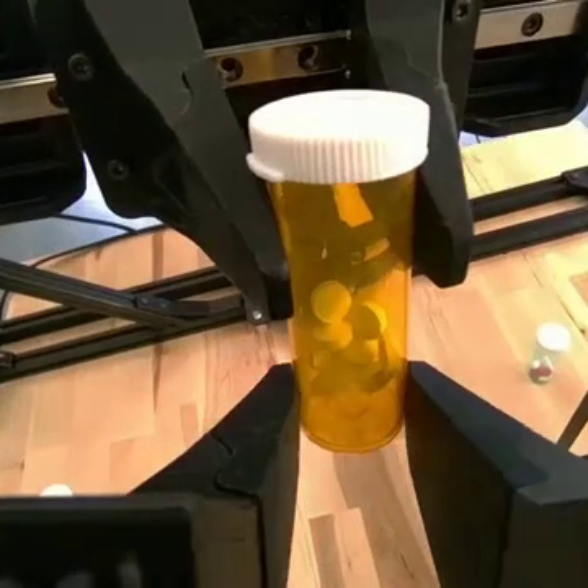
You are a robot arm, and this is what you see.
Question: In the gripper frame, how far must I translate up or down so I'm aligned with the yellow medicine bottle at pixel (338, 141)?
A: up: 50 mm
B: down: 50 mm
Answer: A

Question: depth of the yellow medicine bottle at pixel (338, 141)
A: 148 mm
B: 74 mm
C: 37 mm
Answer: B

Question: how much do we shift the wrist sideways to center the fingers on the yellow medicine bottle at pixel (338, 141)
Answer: Left: 6 mm

